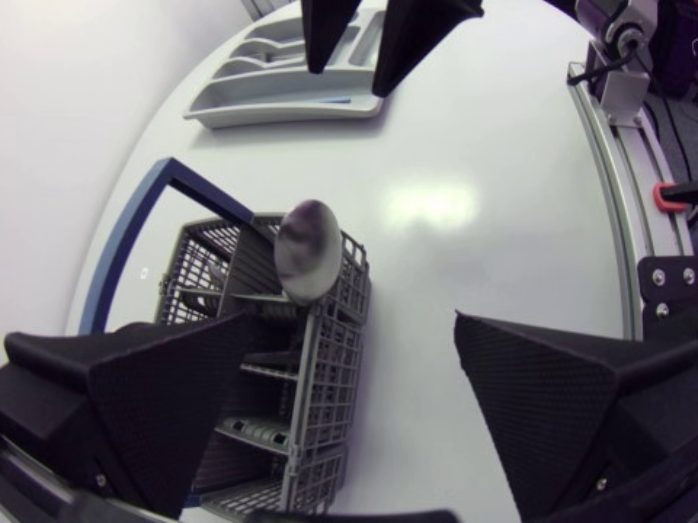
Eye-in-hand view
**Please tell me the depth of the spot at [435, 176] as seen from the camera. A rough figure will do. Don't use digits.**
thirteen inches

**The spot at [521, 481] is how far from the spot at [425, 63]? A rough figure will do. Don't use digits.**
twenty inches

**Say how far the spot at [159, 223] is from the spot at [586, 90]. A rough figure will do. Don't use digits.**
twenty-five inches

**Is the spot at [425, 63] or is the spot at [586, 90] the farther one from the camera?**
the spot at [425, 63]

